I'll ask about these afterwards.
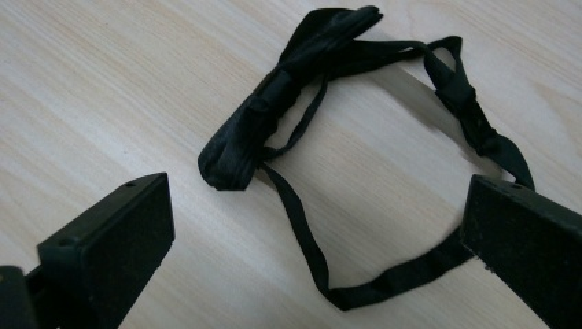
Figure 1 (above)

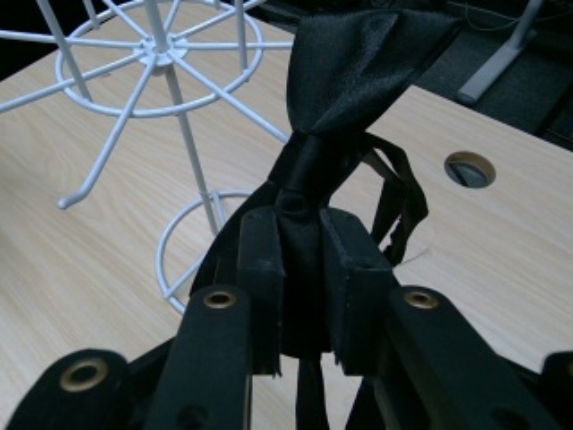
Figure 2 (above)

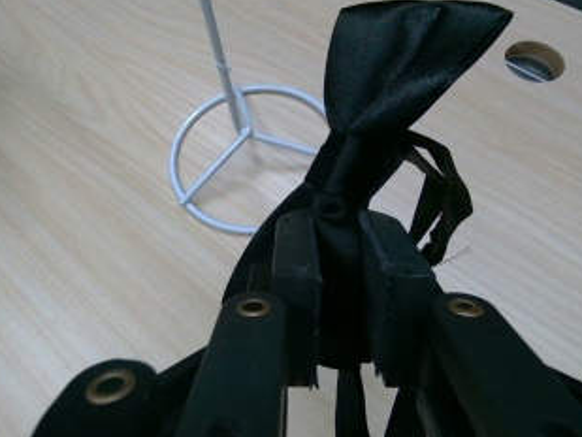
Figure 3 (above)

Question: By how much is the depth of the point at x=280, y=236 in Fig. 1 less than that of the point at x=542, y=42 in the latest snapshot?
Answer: 21.2 cm

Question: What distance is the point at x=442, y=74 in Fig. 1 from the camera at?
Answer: About 13.8 cm

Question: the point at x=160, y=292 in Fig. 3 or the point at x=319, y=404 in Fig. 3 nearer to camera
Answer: The point at x=319, y=404 in Fig. 3

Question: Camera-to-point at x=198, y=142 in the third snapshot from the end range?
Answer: About 15.0 cm

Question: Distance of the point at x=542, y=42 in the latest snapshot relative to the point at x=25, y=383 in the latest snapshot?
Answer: About 47.9 cm

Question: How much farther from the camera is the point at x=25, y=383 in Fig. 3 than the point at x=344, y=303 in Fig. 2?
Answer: 18.4 cm

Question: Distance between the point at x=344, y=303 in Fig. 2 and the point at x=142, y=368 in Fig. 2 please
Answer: About 3.8 cm

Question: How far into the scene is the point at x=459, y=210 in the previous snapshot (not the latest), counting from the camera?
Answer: About 37.5 cm

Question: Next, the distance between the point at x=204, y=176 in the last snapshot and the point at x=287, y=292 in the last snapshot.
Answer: About 23.6 cm

